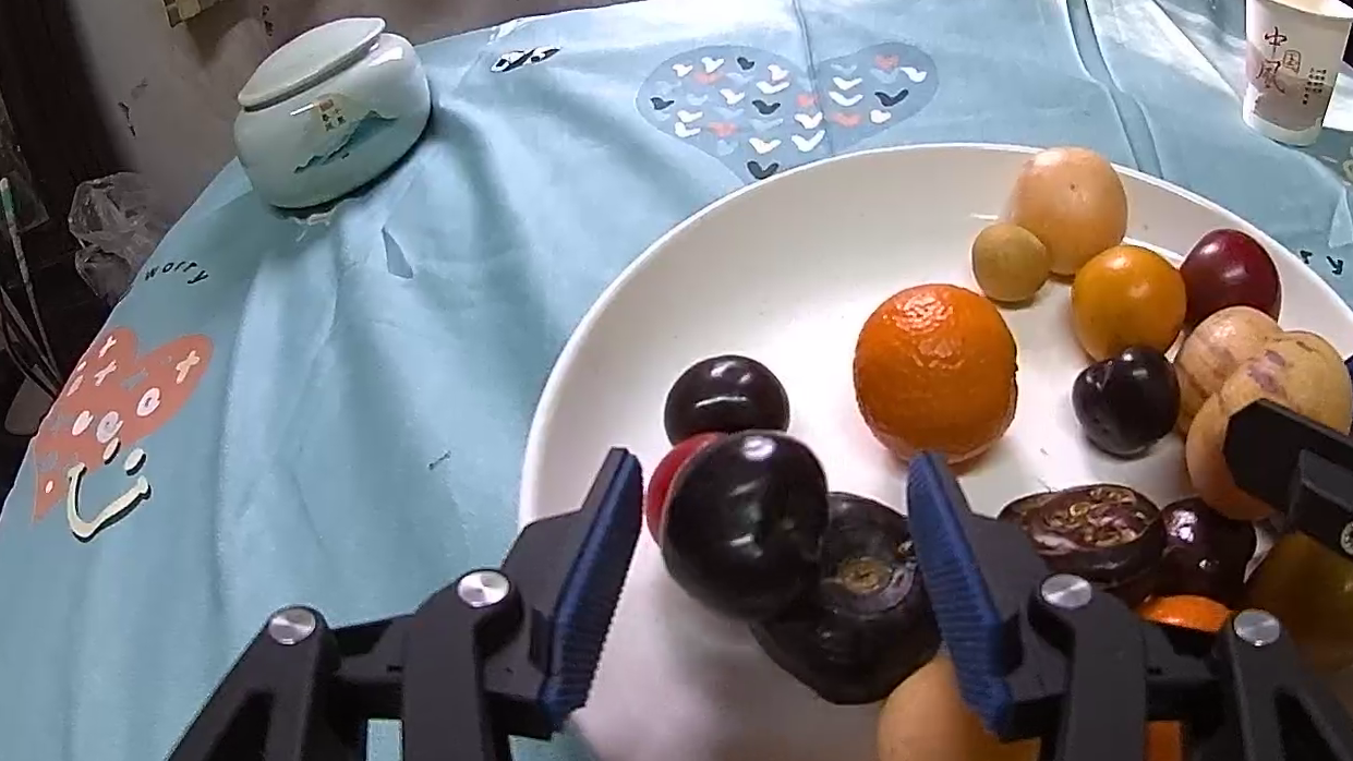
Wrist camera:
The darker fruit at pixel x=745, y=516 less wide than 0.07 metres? yes
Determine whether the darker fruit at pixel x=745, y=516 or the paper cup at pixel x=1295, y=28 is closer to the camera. darker fruit
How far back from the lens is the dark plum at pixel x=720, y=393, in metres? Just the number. 0.168
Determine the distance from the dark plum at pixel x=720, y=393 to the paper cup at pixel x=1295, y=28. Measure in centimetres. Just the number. 34.0
